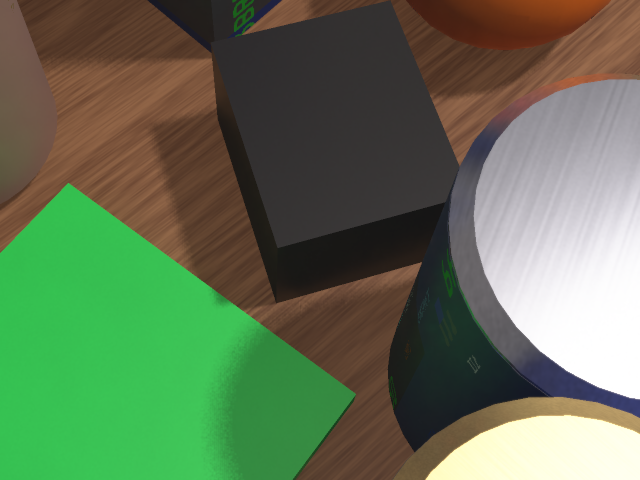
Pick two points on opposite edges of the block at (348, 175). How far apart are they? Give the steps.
Physical size ≈ 7.7 cm
Endpoints: (300, 21), (379, 273)
Apparent size = √((379 - 300)² + (273 - 21)²) = 264 px
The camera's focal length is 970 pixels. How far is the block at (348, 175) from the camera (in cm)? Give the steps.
Distance = focal length · physical size / apparent size = 970 · 7.7 / 264 = 28.3 cm
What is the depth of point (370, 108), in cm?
26.8
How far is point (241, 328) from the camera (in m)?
0.277
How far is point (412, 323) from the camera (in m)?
0.230
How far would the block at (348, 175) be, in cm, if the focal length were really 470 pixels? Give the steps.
Distance = focal length · physical size / apparent size = 470 · 7.7 / 264 = 13.7 cm
